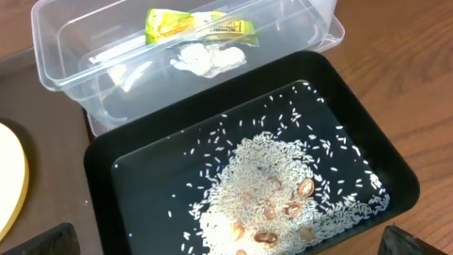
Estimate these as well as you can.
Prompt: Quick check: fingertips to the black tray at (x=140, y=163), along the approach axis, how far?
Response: Around 0.217m to go.

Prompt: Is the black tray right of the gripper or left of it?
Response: left

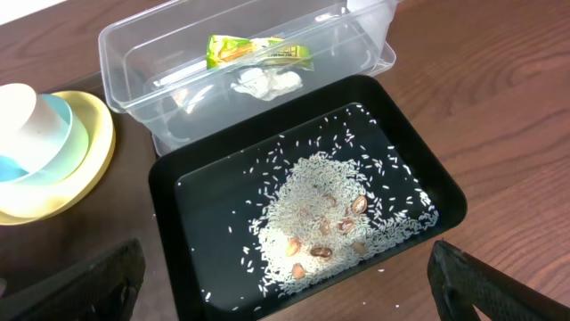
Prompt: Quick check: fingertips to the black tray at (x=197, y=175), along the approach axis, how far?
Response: Around 0.224m to go.

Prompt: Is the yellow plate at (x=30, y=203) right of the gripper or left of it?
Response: left

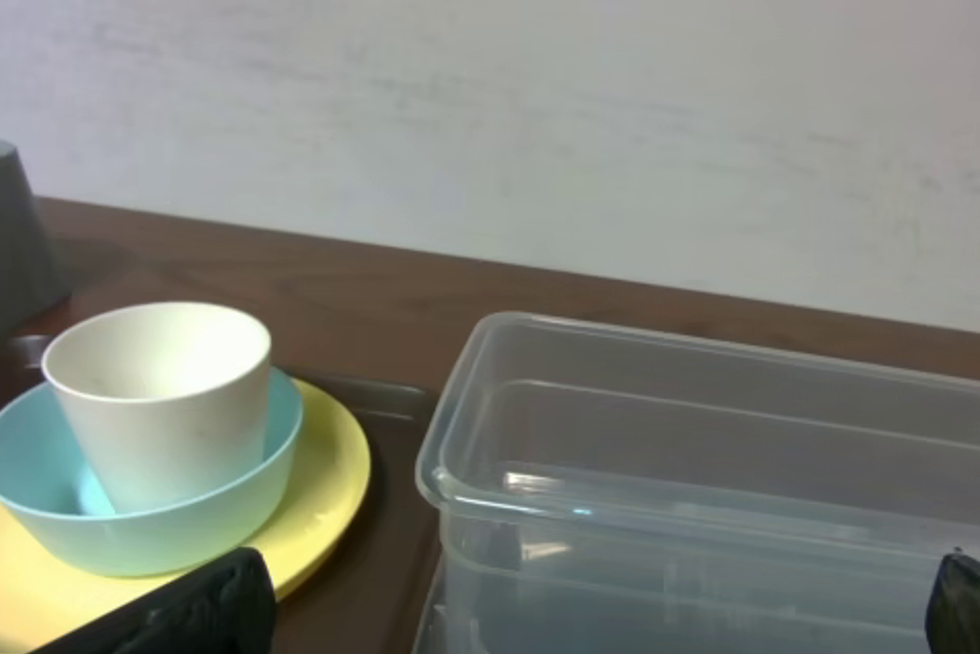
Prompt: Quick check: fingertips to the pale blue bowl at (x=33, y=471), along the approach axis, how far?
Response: Around 0.152m to go.

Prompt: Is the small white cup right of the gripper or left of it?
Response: left

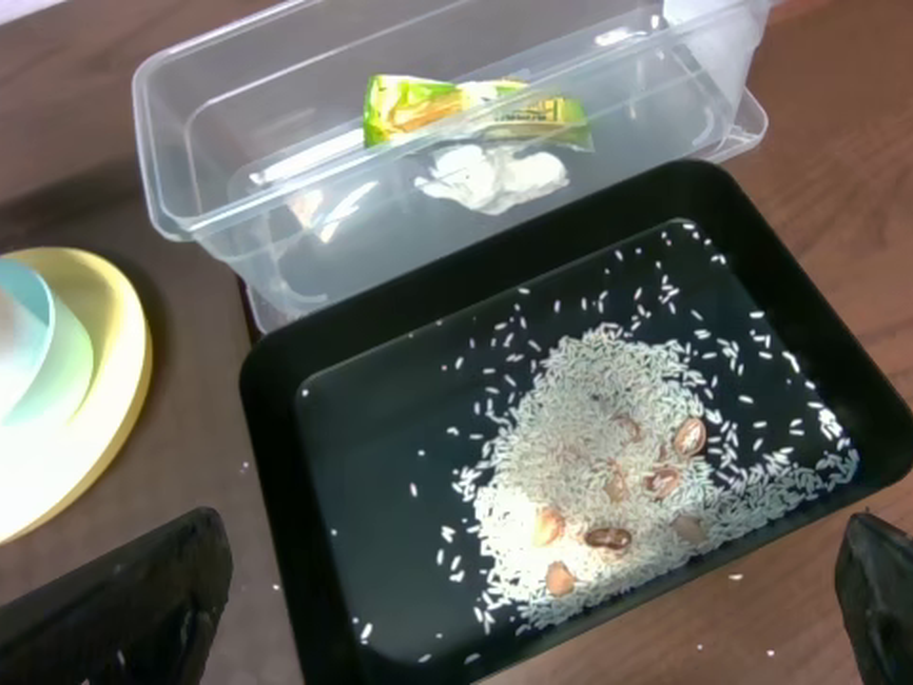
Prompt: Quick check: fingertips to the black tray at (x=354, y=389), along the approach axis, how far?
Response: Around 0.216m to go.

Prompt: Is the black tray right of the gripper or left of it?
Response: left

